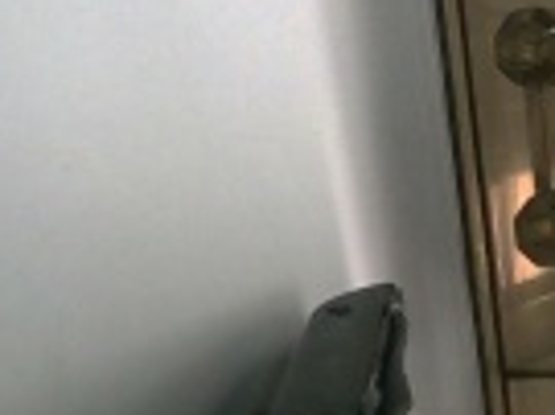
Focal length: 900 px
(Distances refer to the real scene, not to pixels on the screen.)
(1) I'm wondering how far the point at column 269, row 47 is from the point at column 437, row 84. Answer in a sentence.
Solution: The Euclidean distance from the point at column 437, row 84 to the point at column 269, row 47 measures 2.9 cm.
(2) what depth is the point at column 244, row 104 at
Answer in a sentence.
Solution: Relative to the camera, the point at column 244, row 104 sits at a depth of 10.7 cm.
(3) Say the depth of the point at column 335, row 92. Answer in a sentence.
Solution: As far as I can tell, the point at column 335, row 92 is 12.0 cm from the camera.
